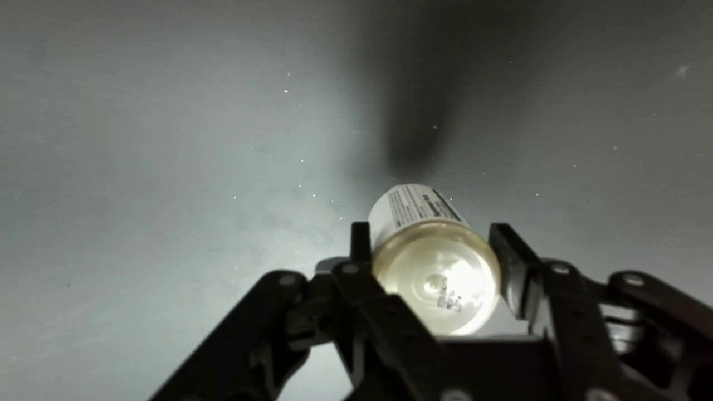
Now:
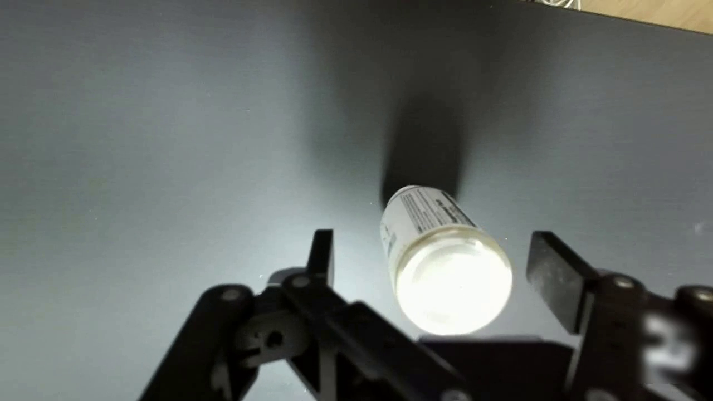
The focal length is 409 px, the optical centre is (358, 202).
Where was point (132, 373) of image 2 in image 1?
[157, 157]
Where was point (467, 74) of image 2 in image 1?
out of view
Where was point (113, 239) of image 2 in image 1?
[161, 18]
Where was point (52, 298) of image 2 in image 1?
[98, 70]
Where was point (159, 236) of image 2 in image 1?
[202, 20]
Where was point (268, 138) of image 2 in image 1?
out of view
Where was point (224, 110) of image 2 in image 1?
out of view
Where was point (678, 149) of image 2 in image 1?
out of view
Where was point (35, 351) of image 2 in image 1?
[73, 122]
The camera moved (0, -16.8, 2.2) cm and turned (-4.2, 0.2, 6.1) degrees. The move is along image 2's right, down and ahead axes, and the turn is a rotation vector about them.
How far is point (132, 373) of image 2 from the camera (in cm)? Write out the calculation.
In image 1: (157, 157)
Lens distortion: small
Without the rotation = (157, 157) rotated by (4.2, -0.2, -6.1) degrees = (148, 148)
Parallax in y = 148 - 373 = -225 px
Pixels from centre = 148 - 202 = -54 px
Depth = (focal length * move down - pixels from centre * move ahead) / parallax = (409 * (-16.8) - (-54) * 2.2) / (-225) = (-6871.2 - (-118.8)) / (-225) = -6752.4 / (-225) = 30.0 cm
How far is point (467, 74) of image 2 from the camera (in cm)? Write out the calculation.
In image 1: out of view, so can't triangulate
Estimated depth: about 25.0 cm
